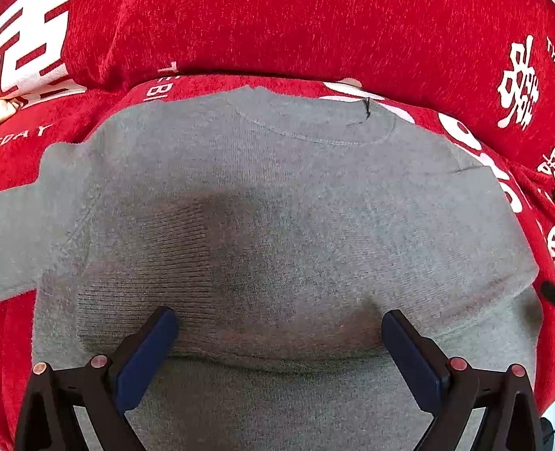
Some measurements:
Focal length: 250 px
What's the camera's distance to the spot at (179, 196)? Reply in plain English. 135 mm.
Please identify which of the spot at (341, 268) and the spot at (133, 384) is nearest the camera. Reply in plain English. The spot at (133, 384).
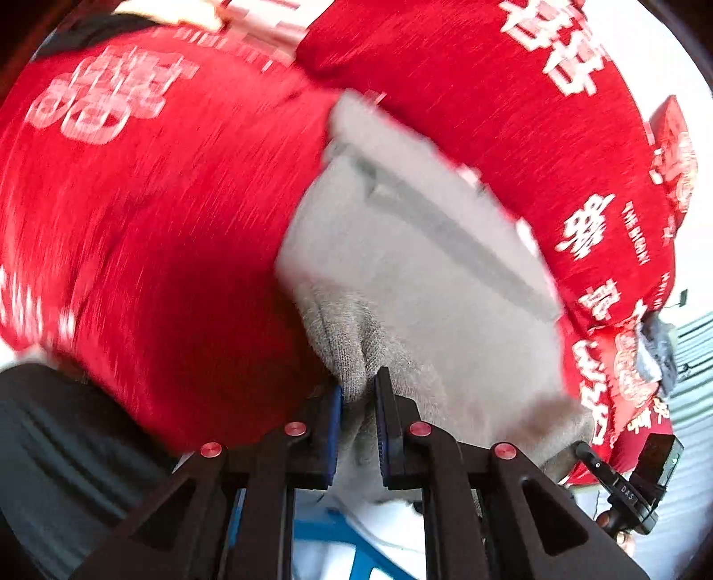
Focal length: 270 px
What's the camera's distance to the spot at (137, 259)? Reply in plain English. 132 mm.
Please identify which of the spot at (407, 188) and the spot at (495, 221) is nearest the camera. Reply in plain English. The spot at (407, 188).
